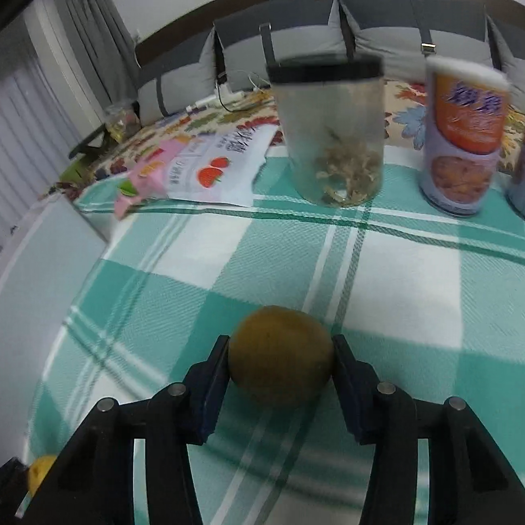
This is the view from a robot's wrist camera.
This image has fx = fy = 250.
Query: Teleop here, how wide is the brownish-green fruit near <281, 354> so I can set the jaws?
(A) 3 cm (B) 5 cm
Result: B
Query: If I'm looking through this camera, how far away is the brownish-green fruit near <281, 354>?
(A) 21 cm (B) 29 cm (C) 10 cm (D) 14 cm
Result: C
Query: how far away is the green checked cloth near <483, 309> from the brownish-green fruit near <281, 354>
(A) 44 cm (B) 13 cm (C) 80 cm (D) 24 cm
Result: B
